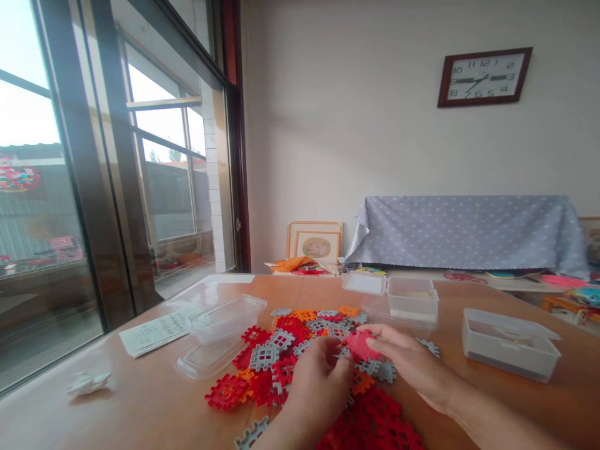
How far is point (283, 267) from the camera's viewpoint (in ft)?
5.31

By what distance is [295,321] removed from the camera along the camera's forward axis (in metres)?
0.51

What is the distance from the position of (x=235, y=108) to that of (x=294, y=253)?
150.8 centimetres

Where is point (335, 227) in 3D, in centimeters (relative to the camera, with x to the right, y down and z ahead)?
(30.9, 3.0, 175.6)

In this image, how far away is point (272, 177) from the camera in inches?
65.49

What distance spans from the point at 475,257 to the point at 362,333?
5.513ft

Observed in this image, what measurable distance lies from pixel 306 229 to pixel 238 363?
1.45m

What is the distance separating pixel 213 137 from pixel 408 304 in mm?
1772

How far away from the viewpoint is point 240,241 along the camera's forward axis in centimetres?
162.7

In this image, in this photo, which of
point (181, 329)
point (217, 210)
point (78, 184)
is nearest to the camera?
point (181, 329)

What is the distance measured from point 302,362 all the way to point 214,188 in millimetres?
1664

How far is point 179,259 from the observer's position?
201.5 cm

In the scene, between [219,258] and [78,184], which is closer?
[78,184]

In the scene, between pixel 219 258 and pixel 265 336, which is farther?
pixel 219 258

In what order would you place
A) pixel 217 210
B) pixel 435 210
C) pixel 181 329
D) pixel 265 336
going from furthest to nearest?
pixel 217 210
pixel 435 210
pixel 181 329
pixel 265 336

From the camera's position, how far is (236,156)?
1.51m

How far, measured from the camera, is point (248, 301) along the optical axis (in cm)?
53.6

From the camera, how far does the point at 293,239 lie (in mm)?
1843

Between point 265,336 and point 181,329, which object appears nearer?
point 265,336

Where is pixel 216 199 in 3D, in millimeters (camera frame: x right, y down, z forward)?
(-695, -281, 1656)

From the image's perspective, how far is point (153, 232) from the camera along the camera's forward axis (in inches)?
105.49

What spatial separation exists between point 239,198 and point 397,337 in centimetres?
150.0

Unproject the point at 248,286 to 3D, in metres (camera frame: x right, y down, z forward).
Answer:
(-0.231, 0.360, 0.869)
